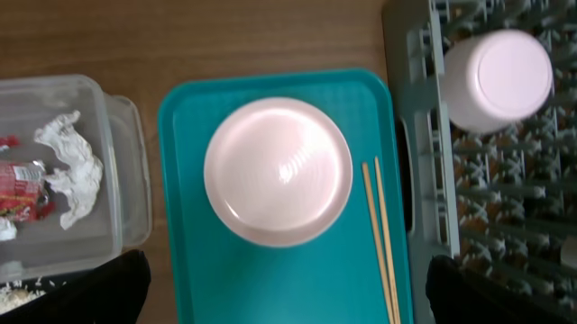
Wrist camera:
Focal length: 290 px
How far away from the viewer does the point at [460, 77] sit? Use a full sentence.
The range from the camera to the point at [460, 77] is 0.319 m.
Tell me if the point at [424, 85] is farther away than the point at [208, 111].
No
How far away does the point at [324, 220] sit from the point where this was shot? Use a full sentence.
The point at [324, 220] appears at a camera distance of 0.377 m.
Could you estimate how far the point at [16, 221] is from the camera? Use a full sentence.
Relative to the camera, the point at [16, 221] sits at a depth of 0.360 m.
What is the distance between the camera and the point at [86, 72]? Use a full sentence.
The range from the camera to the point at [86, 72] is 0.376 m.
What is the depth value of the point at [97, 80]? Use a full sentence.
The picture puts the point at [97, 80] at a depth of 0.377 m.
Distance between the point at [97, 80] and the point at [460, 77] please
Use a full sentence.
The real-world distance between the point at [97, 80] and the point at [460, 77] is approximately 0.440 m.
